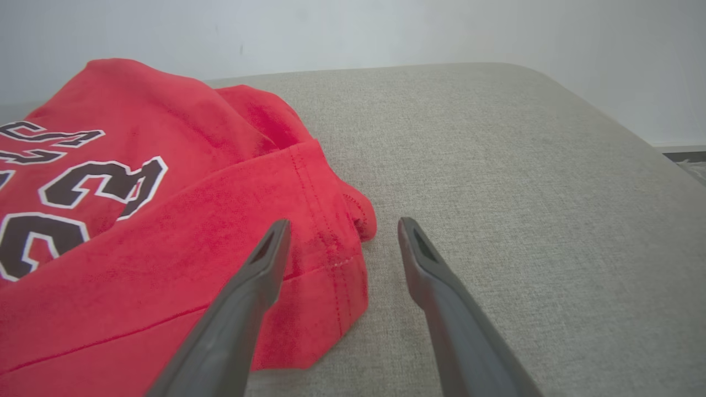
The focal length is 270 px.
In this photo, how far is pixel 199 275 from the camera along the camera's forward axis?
126 mm

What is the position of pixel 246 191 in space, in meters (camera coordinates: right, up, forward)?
(-0.058, 0.015, 0.144)

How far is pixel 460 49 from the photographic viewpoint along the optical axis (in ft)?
1.666

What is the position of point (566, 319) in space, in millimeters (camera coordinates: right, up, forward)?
(100, -48, 125)

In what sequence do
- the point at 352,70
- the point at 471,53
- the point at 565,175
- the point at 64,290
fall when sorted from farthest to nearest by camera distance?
the point at 471,53, the point at 352,70, the point at 565,175, the point at 64,290

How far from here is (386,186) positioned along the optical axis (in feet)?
0.611

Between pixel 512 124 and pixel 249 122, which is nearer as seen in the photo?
pixel 249 122

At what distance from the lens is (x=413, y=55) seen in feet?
1.678

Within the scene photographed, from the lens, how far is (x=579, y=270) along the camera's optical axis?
5.56 inches

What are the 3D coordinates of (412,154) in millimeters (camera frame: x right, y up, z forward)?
(44, 50, 210)

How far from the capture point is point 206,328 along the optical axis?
0.212 feet

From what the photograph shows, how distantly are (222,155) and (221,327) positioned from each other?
14.4 centimetres

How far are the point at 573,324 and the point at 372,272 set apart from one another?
98mm

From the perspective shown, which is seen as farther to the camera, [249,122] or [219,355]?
[249,122]

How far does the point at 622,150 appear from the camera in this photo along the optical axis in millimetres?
219

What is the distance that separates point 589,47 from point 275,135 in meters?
0.666

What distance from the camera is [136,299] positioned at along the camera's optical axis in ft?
0.398

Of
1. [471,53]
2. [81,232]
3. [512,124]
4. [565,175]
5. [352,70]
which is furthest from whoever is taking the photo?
[471,53]

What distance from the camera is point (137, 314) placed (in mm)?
119

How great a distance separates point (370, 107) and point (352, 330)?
0.216 meters

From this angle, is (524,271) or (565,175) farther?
(565,175)

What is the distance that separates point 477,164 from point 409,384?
0.516 ft
